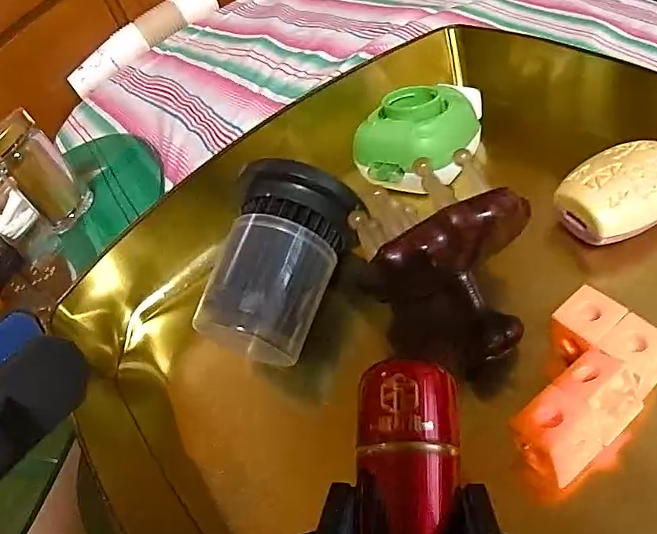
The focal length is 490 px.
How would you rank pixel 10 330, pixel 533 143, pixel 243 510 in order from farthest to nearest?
pixel 533 143
pixel 243 510
pixel 10 330

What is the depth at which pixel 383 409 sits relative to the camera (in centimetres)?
11.0

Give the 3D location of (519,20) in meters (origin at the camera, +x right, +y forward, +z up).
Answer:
(0.152, 0.360, 0.224)

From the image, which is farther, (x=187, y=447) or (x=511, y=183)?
(x=511, y=183)

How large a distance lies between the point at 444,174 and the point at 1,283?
352mm

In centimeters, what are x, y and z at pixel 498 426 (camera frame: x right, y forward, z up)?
(5.8, 15.1, -5.4)

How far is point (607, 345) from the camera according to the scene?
0.13 m

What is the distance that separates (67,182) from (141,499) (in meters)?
0.29

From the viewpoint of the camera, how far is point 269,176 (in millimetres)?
178

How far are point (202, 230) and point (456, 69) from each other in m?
0.18

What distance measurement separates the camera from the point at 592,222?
171 mm

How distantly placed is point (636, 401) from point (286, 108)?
20.4 centimetres

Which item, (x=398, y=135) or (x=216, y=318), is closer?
(x=216, y=318)

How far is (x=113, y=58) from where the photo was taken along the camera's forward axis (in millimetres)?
642

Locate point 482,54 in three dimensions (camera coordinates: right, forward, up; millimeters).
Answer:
(86, 263, 132)

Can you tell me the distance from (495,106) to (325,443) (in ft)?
0.72

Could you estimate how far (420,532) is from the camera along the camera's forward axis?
94mm

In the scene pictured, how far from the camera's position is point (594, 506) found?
12.2 centimetres

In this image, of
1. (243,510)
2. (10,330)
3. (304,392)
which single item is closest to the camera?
(10,330)

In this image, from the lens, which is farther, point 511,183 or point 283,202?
point 511,183

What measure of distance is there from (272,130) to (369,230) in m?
0.10

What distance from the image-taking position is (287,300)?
16.6 centimetres

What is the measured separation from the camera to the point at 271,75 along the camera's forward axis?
40.2 cm
